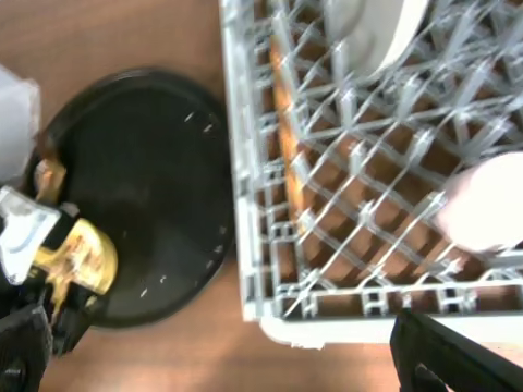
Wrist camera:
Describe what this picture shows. A white rack holding a few items sits on a brown surface, next to a round black plate-like object with yellow and whitish things at its left side.
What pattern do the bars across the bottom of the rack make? They cross diagonally to make a lattice of diamond shapes.
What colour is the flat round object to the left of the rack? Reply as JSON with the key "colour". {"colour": "black"}
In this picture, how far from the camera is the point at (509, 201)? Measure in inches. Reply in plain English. Depth: 9.8 inches.
